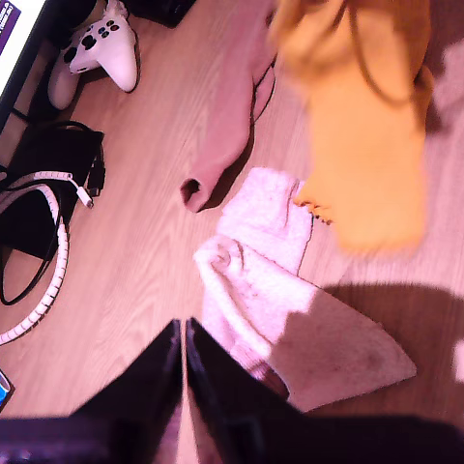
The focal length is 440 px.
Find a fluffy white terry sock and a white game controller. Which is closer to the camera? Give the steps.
Fluffy white terry sock: at (277, 301), depth ≈ 32.7 cm
White game controller: at (99, 49), depth ≈ 56.1 cm
Comparison: 32.7 < 56.1
Closer: fluffy white terry sock
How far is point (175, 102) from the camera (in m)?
0.515
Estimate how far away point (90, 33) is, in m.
0.582
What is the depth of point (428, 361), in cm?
29.0
